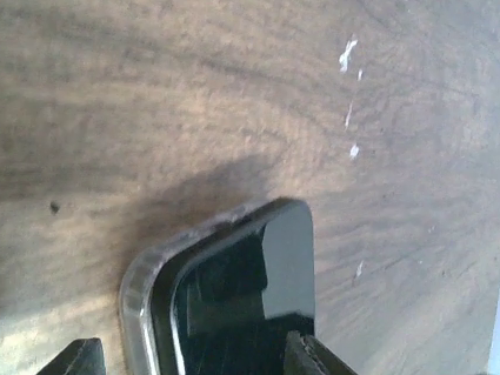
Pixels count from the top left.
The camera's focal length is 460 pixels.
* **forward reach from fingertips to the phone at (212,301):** 3.1 cm
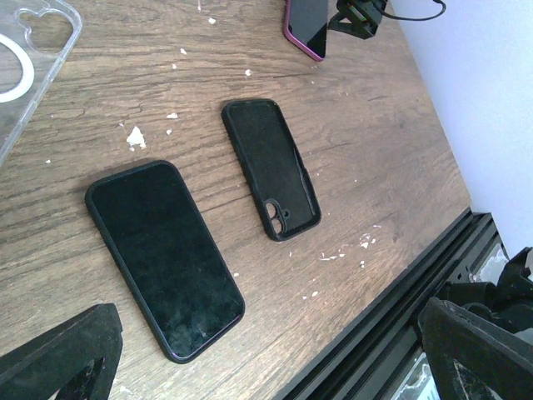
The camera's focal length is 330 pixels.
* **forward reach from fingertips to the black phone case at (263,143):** 27.1 cm
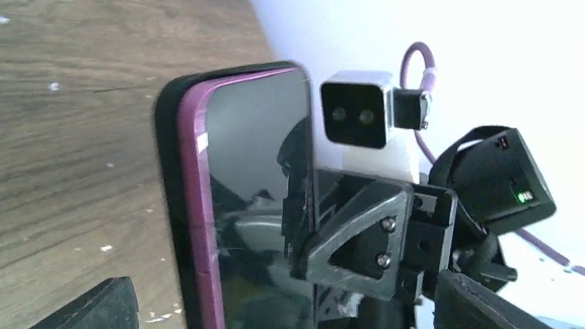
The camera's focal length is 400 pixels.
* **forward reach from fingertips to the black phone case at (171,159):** 3.5 cm
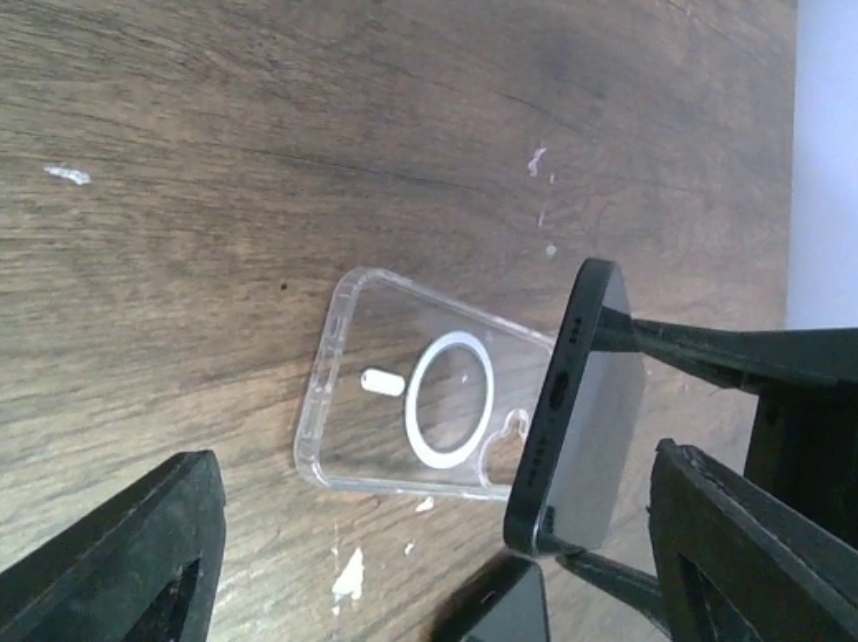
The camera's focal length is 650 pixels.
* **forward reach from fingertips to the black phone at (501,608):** 12.1 cm
